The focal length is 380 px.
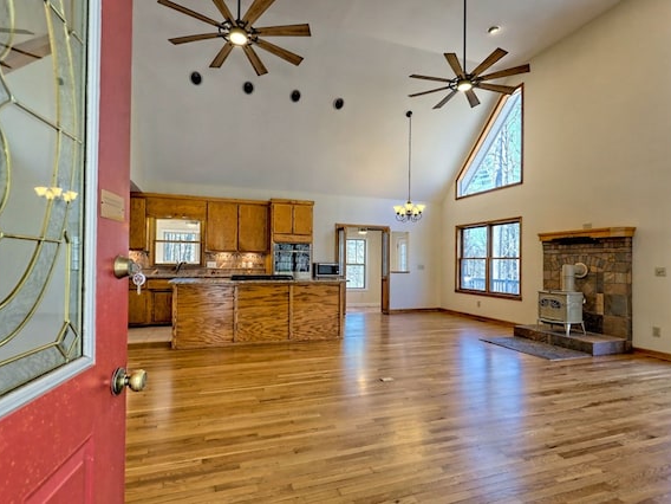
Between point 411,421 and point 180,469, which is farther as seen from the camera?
point 411,421

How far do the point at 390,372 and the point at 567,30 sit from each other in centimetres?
607

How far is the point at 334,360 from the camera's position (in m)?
4.80

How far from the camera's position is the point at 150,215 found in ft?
24.5

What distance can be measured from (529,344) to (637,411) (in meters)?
2.50

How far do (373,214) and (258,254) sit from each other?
2999 mm

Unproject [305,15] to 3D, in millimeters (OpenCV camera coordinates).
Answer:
(-428, -3396, 5444)

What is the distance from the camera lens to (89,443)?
855 mm

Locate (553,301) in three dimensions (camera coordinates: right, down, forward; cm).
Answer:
(338, 76, 573)

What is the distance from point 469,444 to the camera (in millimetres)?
2601

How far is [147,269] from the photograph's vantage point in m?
7.49

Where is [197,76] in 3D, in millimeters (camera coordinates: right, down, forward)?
(-2224, -2846, 6181)

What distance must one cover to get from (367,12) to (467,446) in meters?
5.44

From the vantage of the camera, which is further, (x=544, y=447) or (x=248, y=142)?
(x=248, y=142)

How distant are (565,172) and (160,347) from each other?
7004 mm

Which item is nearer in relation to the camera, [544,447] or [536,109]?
[544,447]

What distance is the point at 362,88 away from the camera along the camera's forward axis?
6.78 m

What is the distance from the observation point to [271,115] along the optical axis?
701 cm

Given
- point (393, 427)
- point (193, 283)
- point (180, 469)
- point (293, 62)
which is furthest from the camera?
point (193, 283)

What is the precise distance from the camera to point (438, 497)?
203cm

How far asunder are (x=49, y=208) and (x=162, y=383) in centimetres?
364

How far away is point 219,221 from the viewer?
25.6 ft

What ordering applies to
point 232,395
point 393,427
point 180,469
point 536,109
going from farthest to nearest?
point 536,109, point 232,395, point 393,427, point 180,469
